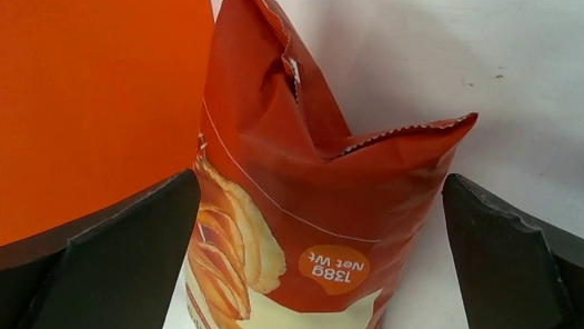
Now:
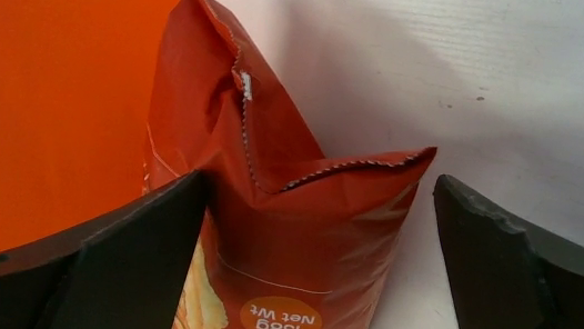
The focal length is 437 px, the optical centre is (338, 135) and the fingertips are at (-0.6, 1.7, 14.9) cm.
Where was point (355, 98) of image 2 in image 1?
[385, 82]
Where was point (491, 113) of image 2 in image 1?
[508, 88]
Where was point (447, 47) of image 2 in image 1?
[470, 34]
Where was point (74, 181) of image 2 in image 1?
[115, 161]
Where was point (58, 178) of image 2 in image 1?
[100, 157]
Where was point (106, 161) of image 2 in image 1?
[142, 145]
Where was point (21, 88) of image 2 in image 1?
[70, 74]
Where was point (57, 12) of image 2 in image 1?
[101, 8]
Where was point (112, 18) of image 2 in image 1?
[149, 15]
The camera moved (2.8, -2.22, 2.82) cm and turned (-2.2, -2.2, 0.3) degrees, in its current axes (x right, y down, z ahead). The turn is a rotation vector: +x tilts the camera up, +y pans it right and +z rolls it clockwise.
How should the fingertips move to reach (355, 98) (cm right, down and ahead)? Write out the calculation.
In image 1: (385, 82)
Lens distortion: small
With the camera's turn undone = (385, 82) rotated by (2.2, 2.2, -0.3) degrees = (402, 64)
Disparity in x = 402 - 355 = 47 px
Pixels from centre = 402 - 338 = 64 px
Depth = (focal length · move right - pixels from centre · move ahead) / disparity = (437 · 2.8 - 64 · 2.82) / 47 = (1223.6 - 180.48) / 47 = 1043.12 / 47 = 22.2 cm
Right of the camera = (x - centre x) · depth / focal length = (355 - 338) · 22.2 / 437 = 0.9 cm
Down from the camera = (y - centre y) · depth / focal length = (98 - 135) · 22.2 / 437 = -1.9 cm
From the fingertips = (right, down, depth) - fingertips = (0.9, -1.9, 22.2) - (-0.6, 1.7, 14.9) = (1.5, -3.6, 7.3) cm
Would closing now pinch that exact spot? no
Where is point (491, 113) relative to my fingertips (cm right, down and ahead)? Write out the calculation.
In image 1: (508, 88)
Lens distortion: small
With the camera's turn undone = (508, 88) rotated by (2.2, 2.2, -0.3) degrees = (528, 69)
Disparity in y = 69 - 113 = -44 px
Pixels from centre = 69 - 135 = -66 px
Depth = (focal length · move down - pixels from centre · move ahead) / disparity = (437 · (-2.22) - (-66) · 2.82) / (-44) = (-970.14 - (-186.12)) / (-44) = -784.02 / (-44) = 17.8 cm
Right of the camera = (x - centre x) · depth / focal length = (491 - 338) · 17.8 / 437 = 6.2 cm
Down from the camera = (y - centre y) · depth / focal length = (113 - 135) · 17.8 / 437 = -0.9 cm
From the fingertips = (right, down, depth) - fingertips = (6.2, -0.9, 17.8) - (-0.6, 1.7, 14.9) = (6.8, -2.6, 2.9) cm
Would closing now pinch that exact spot? no
